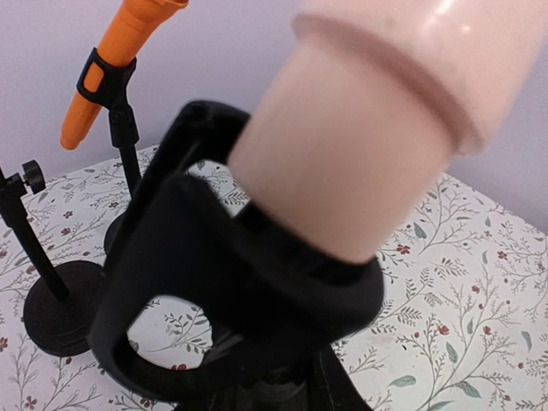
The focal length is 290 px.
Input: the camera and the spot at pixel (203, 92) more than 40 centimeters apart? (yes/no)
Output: yes
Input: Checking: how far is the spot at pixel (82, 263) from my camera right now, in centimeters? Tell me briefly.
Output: Along the camera's viewing axis, the spot at pixel (82, 263) is 26.8 centimeters out.
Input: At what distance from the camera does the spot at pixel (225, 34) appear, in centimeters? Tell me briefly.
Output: Relative to the camera, the spot at pixel (225, 34) sits at a depth of 52.2 centimeters.
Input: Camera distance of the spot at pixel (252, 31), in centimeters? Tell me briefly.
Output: From the lens, the spot at pixel (252, 31) is about 55.0 centimeters away.
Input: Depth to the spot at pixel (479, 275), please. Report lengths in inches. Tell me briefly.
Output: Seen from the camera, the spot at pixel (479, 275) lies at a depth of 11.4 inches.
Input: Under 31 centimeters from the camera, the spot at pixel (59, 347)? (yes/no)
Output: yes
